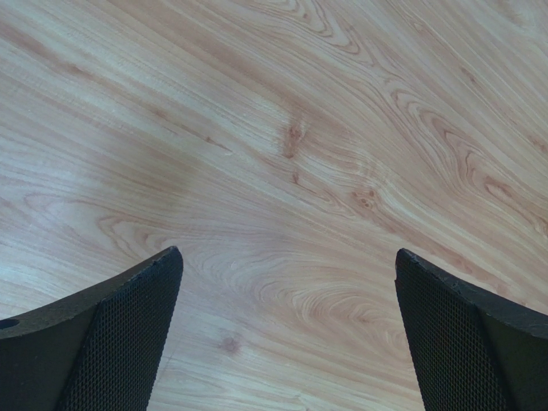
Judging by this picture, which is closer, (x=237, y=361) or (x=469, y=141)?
(x=237, y=361)

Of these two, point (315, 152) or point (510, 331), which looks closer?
point (510, 331)

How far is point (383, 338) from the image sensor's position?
35.2 centimetres

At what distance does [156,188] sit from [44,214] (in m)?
0.07

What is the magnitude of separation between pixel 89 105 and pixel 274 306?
0.651ft

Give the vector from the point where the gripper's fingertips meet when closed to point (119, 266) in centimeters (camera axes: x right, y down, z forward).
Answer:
(-11.0, 2.1, 10.5)

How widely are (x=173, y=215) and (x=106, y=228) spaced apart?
0.04 metres

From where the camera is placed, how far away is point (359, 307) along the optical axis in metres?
0.34

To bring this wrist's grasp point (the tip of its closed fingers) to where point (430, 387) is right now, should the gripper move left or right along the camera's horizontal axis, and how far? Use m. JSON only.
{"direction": "right", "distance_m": 0.042}

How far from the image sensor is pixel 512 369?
0.223ft

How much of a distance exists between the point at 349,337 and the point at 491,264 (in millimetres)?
200

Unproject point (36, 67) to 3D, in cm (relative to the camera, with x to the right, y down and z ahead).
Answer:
(-14.3, -8.4, 22.8)

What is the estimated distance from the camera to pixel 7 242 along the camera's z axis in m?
0.23

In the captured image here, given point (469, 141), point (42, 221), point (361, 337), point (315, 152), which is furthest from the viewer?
point (469, 141)

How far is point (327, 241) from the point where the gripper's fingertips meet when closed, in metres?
0.17

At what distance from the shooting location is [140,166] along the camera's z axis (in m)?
0.26

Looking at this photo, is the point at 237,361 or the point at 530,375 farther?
the point at 237,361

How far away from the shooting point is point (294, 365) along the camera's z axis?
0.32 metres

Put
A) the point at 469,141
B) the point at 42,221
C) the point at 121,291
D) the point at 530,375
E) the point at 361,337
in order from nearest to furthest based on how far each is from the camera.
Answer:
the point at 530,375, the point at 121,291, the point at 42,221, the point at 361,337, the point at 469,141

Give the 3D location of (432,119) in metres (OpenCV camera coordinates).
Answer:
(0.157, -0.085, 0.358)

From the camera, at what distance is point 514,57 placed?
40.1cm

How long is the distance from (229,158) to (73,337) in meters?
0.21

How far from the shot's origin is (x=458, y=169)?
377mm

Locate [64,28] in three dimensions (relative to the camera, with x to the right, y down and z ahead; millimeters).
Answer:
(-129, -109, 232)

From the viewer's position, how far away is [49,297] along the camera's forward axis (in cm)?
23.9

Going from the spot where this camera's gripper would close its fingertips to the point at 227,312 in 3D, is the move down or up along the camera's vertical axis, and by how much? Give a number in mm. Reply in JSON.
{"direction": "down", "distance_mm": 62}

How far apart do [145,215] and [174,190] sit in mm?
26
